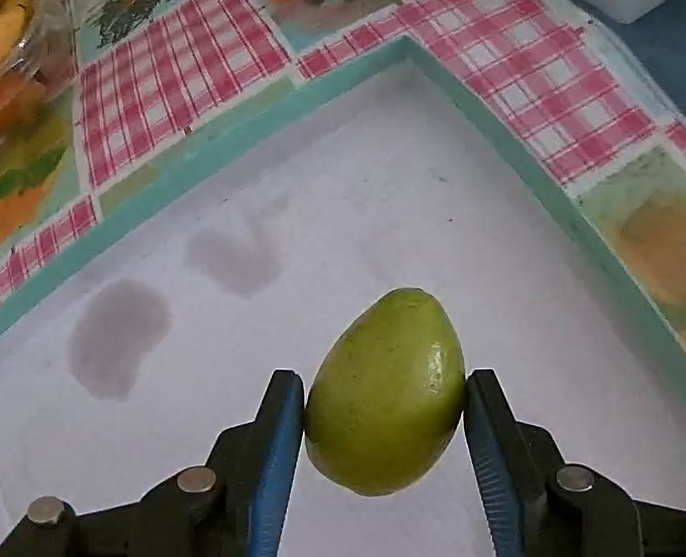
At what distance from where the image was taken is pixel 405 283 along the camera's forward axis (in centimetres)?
18.8

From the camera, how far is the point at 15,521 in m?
0.20

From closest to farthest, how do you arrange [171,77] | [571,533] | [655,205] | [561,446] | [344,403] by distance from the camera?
[571,533] < [344,403] < [561,446] < [655,205] < [171,77]

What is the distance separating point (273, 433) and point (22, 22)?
31.7 centimetres

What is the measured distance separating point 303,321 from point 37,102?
0.791ft

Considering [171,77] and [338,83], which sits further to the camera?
[171,77]

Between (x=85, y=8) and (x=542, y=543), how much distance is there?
1.431ft

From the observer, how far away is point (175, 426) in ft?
0.63

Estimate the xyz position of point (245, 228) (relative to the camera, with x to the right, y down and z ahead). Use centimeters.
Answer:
(-4.1, -2.1, 21.3)

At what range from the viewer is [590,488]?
0.07 meters

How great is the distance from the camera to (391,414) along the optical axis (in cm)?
10.3

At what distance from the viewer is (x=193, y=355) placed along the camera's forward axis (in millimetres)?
200

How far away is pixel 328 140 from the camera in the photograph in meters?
0.22

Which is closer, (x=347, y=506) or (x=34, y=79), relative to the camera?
(x=347, y=506)

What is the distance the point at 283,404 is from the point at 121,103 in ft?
0.76

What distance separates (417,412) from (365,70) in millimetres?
148

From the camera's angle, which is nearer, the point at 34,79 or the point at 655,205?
the point at 655,205

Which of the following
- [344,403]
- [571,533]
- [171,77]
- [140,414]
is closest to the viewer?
[571,533]

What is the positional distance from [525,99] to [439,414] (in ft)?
0.52

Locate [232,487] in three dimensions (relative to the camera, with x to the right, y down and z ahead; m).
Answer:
(-0.019, 0.035, 0.079)

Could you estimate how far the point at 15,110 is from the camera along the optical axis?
0.27 meters

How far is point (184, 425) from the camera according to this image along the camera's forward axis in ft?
0.63

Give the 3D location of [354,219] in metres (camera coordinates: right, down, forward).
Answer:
(0.005, -0.024, 0.202)
